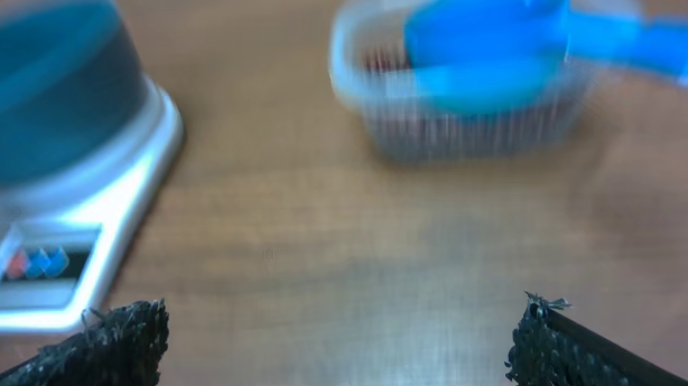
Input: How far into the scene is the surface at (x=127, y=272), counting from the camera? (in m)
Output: 0.233 m
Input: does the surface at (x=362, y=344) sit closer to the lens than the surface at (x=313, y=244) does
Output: Yes
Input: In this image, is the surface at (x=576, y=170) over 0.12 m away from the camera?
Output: Yes
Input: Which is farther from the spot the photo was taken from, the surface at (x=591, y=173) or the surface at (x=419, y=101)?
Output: The surface at (x=591, y=173)
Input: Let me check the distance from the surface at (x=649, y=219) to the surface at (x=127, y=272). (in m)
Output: 0.305 m
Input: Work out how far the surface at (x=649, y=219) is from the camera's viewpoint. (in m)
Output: 0.189 m
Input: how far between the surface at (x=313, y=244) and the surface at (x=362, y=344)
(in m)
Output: 0.067 m
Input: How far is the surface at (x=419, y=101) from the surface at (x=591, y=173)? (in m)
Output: 0.120 m
